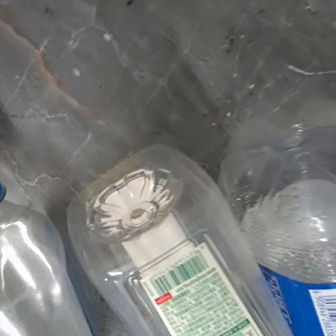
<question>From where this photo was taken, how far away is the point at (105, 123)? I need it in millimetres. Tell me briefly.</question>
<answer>The point at (105, 123) appears at a camera distance of 181 millimetres.</answer>
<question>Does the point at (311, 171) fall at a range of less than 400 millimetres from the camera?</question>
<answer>Yep.</answer>
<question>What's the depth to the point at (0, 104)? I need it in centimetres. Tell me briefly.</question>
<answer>The camera sees the point at (0, 104) at a depth of 15.8 centimetres.</answer>
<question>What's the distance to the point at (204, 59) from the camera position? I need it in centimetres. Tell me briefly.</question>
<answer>The point at (204, 59) has a depth from the camera of 19.1 centimetres.</answer>
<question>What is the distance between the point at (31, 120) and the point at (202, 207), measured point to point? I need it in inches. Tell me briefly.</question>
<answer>The estimated distance from the point at (202, 207) to the point at (31, 120) is 3.1 inches.</answer>
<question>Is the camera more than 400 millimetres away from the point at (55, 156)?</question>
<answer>Nope.</answer>
